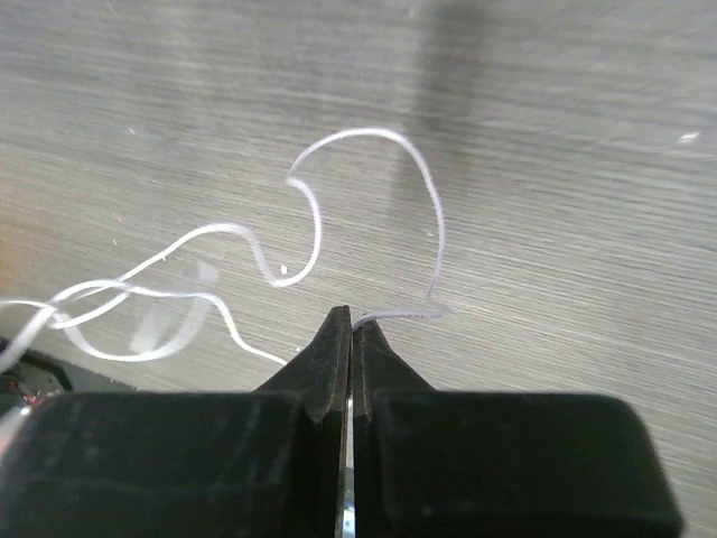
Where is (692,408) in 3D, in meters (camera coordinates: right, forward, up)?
(0.149, 0.195, -0.063)

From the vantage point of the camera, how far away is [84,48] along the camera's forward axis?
7.19 inches

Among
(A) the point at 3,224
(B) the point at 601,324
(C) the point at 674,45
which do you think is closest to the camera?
(C) the point at 674,45

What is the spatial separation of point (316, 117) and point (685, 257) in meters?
0.14

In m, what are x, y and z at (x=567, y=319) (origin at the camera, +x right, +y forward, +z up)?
(0.089, 0.187, -0.022)

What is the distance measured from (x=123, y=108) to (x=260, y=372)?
0.587ft

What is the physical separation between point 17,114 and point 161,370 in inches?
7.90

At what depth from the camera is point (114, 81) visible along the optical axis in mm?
188

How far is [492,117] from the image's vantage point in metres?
0.15

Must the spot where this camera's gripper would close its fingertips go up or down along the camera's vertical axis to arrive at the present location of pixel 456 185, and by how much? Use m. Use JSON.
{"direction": "up", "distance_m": 0.049}

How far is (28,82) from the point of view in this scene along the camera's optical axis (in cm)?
20.5

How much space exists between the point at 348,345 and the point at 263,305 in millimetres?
149

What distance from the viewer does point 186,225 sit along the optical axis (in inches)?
9.05

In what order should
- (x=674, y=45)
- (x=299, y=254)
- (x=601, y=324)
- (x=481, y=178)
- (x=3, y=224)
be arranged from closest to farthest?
(x=674, y=45) < (x=481, y=178) < (x=601, y=324) < (x=299, y=254) < (x=3, y=224)

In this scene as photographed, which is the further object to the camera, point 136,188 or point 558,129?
point 136,188

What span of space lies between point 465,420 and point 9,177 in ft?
1.03

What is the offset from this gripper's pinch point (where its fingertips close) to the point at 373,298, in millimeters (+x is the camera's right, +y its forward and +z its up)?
(9, 69, 3)

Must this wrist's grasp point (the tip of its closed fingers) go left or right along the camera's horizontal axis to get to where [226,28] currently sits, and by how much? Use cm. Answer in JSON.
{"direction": "left", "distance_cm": 4.6}

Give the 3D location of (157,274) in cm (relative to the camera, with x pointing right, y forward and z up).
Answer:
(-12.3, 26.6, -0.3)

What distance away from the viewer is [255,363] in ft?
0.96

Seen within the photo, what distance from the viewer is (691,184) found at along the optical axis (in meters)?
0.14

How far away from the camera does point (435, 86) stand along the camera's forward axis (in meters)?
0.15

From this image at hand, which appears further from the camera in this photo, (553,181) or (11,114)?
(11,114)

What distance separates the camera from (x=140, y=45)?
0.568 feet

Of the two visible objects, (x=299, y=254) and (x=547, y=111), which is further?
(x=299, y=254)

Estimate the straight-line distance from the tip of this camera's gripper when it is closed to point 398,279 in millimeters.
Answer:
61

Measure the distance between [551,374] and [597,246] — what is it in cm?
7.7
